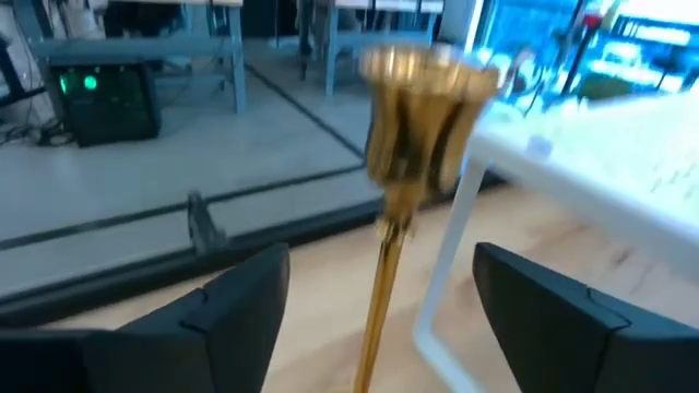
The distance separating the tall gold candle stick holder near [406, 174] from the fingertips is 34 mm.
